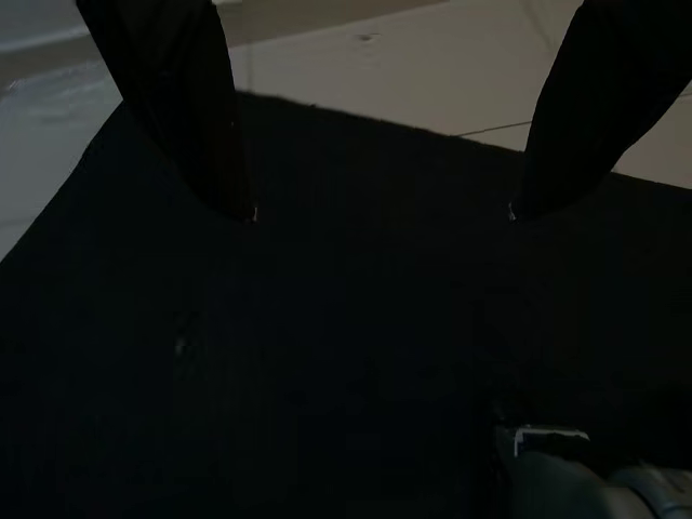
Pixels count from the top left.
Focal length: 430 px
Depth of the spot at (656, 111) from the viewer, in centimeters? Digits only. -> 7.1
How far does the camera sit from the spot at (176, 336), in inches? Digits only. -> 25.2
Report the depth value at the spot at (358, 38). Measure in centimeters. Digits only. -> 89.6
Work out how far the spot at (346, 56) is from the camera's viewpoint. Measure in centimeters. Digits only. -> 87.7
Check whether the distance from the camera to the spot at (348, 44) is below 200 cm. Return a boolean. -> true
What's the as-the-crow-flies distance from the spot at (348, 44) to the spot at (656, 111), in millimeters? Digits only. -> 937
